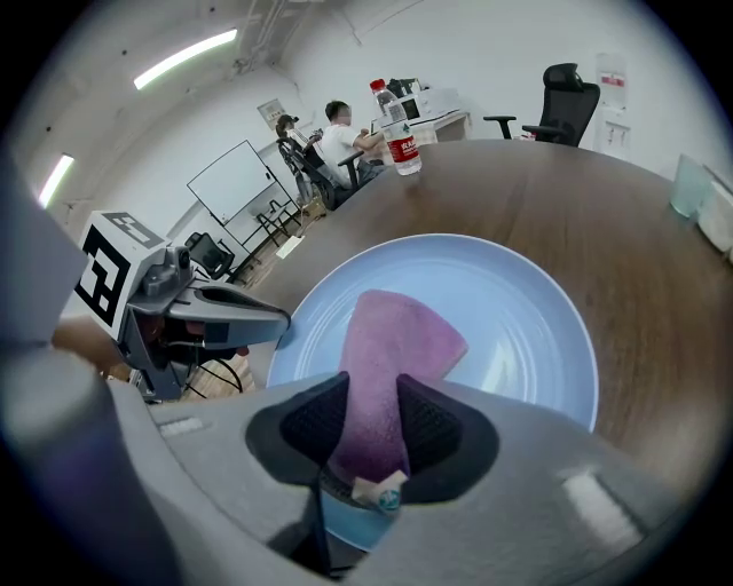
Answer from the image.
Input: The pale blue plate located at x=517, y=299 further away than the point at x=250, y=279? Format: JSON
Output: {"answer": false}
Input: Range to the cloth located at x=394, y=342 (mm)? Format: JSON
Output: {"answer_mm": 108}
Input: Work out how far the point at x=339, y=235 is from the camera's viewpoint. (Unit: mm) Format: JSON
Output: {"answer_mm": 324}
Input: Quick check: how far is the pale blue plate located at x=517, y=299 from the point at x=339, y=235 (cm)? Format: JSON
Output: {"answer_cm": 29.6}
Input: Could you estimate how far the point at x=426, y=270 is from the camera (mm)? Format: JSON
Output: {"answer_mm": 173}
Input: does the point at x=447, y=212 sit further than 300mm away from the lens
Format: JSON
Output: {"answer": false}
